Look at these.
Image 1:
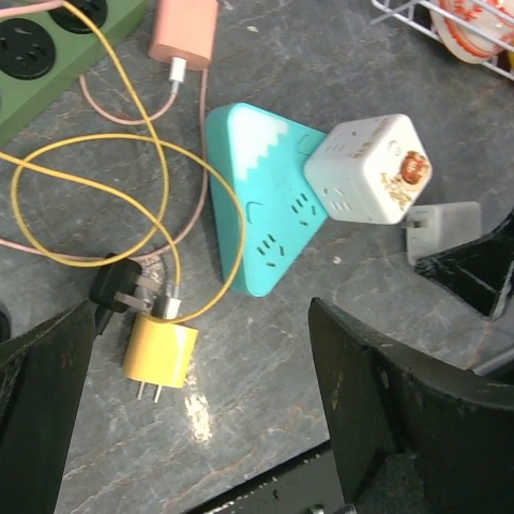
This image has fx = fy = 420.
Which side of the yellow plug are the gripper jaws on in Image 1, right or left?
Right.

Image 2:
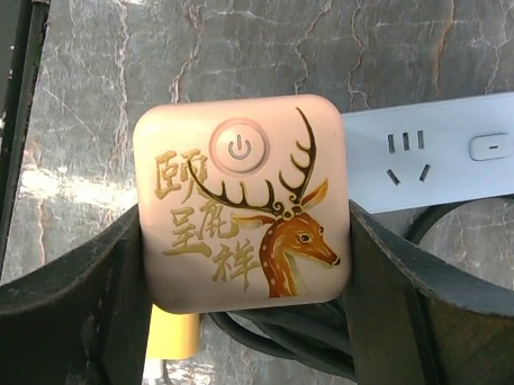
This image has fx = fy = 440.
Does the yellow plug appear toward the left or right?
Left.

